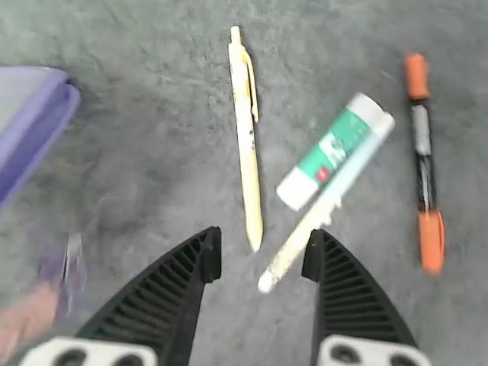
Q1. Tell me how far it is between the pen at [241, 66] and the green-and-white glue stick at [353, 125]. Answer in millimeters.
A1. ~81 mm

Q2. To grasp the green-and-white glue stick at [353, 125], what opening width is needed? Answer in millimeters.
A2. ~20 mm

Q3. what length is the green-and-white glue stick at [353, 125]
Answer in millimeters.
A3. ~85 mm

Q4. Depth reading at the pen at [241, 66]? Answer in millimeters.
A4. ~222 mm

